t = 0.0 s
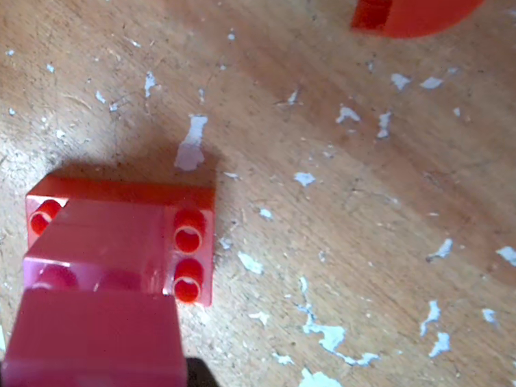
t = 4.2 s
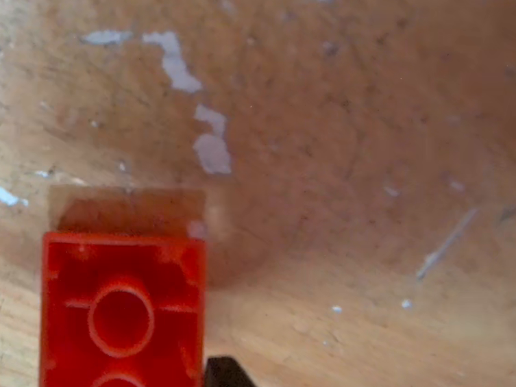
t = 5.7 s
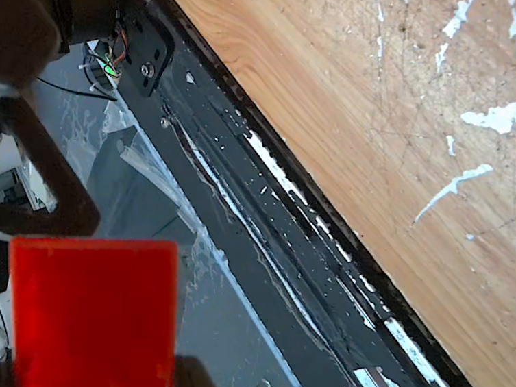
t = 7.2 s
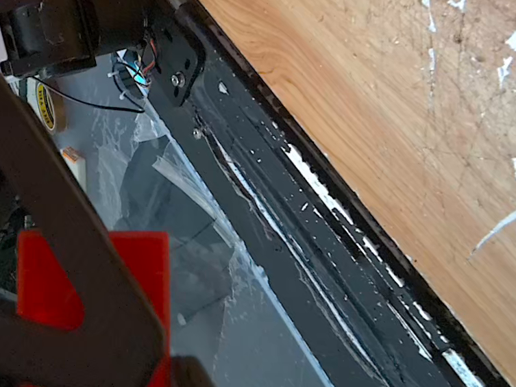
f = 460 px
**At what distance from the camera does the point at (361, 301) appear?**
14.6 in

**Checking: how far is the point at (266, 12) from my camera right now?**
13.3 in

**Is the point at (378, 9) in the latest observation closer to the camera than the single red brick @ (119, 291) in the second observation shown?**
no

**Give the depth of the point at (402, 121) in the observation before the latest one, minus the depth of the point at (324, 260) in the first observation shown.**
4.6 in

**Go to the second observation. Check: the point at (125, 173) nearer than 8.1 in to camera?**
yes

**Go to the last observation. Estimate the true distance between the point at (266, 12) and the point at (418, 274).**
7.2 in

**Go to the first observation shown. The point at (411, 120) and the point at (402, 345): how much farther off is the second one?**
1.0 in

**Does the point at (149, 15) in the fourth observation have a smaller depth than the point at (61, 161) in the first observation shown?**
no

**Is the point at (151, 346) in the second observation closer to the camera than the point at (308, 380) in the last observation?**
yes

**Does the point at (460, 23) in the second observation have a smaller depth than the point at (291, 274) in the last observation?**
yes

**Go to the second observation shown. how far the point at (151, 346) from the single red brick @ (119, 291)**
0.5 in

